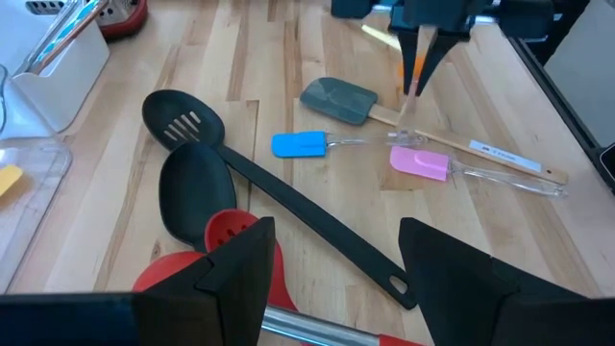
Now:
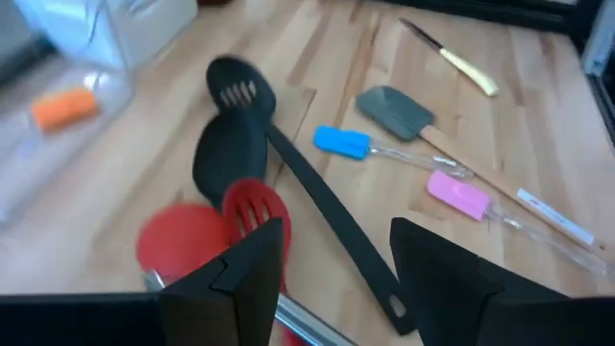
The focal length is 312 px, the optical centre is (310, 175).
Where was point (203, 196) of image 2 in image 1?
[182, 242]
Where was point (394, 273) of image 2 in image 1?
[385, 254]
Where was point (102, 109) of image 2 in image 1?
[39, 182]
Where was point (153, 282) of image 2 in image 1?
hidden
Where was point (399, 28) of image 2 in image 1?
[318, 13]
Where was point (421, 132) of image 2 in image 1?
[369, 113]
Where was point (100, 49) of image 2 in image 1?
[16, 123]
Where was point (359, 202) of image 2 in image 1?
[334, 198]
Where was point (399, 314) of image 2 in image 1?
[402, 291]
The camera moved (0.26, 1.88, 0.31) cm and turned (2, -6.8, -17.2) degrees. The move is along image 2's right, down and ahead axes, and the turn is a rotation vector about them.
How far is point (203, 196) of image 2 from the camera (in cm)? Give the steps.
Same point in image 1: (182, 242)
Lens distortion: small
Without the rotation = (182, 242) rotated by (-2, 6.8, 17.2) degrees = (207, 216)
Parallax in y = 216 - 196 = 20 px
Pixels from centre = 216 - 175 = 41 px
Depth = (focal length * move down - pixels from centre * move ahead) / parallax = (312 * 1.88 - 41 * 0.31) / 20 = (586.56 - 12.71) / 20 = 573.85 / 20 = 28.7 cm
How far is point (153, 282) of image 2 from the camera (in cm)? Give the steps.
Same point in image 1: hidden, so can't triangulate
Estimated depth ~ 23.2 cm
